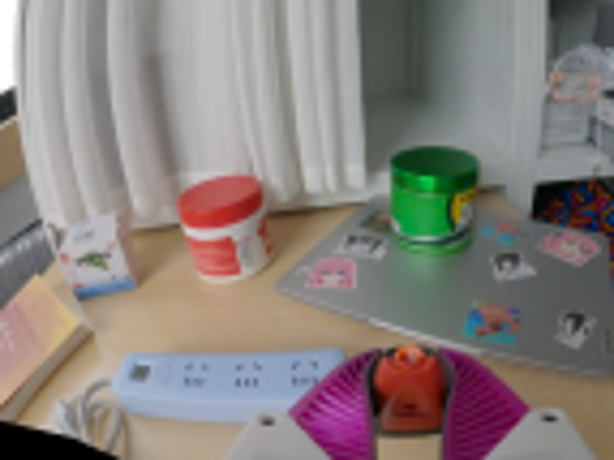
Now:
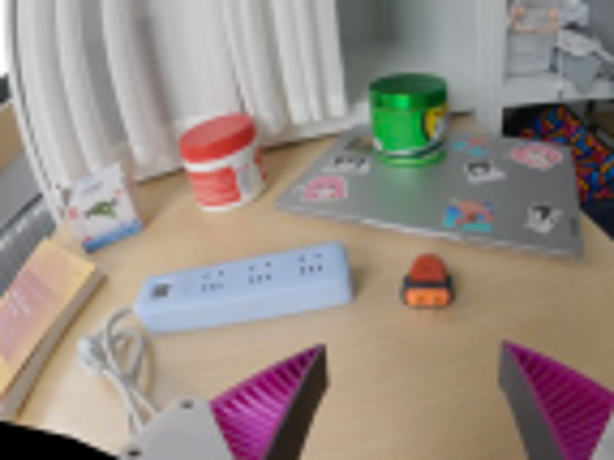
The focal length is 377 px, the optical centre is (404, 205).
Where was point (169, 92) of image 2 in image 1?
[175, 141]
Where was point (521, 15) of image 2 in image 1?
[560, 81]
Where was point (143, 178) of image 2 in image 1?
[143, 228]
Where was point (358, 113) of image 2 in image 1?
[378, 184]
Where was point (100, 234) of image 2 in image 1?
[91, 284]
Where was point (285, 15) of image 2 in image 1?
[303, 70]
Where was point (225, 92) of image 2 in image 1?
[234, 149]
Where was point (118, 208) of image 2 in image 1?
[110, 261]
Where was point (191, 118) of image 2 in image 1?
[195, 172]
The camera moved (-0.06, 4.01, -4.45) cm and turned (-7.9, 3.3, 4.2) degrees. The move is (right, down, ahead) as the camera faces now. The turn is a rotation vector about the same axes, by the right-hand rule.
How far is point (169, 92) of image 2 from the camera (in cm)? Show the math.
Match in image 1: (175, 141)
Lens distortion: too large to triangulate
Depth by eye ~ 42.2 cm
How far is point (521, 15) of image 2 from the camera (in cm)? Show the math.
Match in image 1: (560, 81)
Lens distortion: too large to triangulate
Depth by eye ~ 56.4 cm
